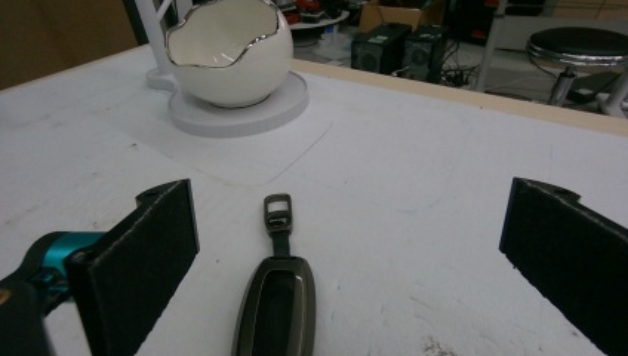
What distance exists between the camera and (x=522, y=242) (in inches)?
3.39

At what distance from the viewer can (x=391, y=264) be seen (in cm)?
20.4

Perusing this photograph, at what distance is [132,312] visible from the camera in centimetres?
6.1

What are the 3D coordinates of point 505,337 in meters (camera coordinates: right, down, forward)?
(0.100, 0.083, 0.165)

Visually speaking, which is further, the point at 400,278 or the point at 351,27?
the point at 351,27

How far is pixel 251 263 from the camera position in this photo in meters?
0.211

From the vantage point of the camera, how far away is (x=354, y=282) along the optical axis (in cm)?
19.6

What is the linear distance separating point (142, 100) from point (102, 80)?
0.124 metres

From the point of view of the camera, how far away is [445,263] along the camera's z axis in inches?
7.95

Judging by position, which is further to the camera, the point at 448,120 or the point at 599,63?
the point at 599,63

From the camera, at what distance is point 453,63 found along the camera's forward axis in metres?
2.175

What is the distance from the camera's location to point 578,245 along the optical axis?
0.227 feet

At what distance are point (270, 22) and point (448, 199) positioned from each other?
10.26 inches

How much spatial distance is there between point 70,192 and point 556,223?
0.336m

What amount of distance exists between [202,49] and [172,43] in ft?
0.142

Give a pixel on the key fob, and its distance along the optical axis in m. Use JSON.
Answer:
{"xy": [274, 307], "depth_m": 0.169}

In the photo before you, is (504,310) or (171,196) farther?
(504,310)

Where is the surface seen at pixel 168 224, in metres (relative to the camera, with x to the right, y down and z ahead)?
(-0.035, 0.011, 0.076)
